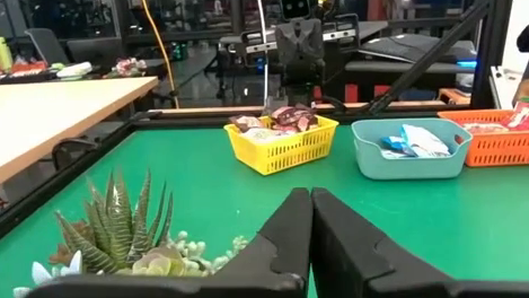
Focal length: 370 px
1. Locate the blue tray at 380,168 first; is the orange tray at 513,147 on its left or right side in the image? Answer in JSON.
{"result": "right"}
2. Horizontally, relative to the yellow tray at 270,157, is the blue tray at 380,168 left or right in the picture? Answer in JSON.
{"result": "right"}
3. With fingers that open to 300 millimeters, is the blue tray at 380,168 too wide for the gripper to close around it? Answer in JSON.
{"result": false}
